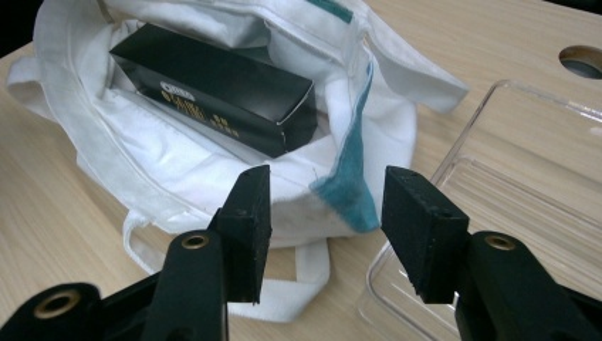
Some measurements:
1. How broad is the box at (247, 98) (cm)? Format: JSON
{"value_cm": 6.5}
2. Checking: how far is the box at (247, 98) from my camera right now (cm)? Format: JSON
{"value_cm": 22.6}
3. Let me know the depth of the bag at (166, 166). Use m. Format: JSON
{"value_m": 0.245}
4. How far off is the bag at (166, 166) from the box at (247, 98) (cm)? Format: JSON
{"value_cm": 8.6}
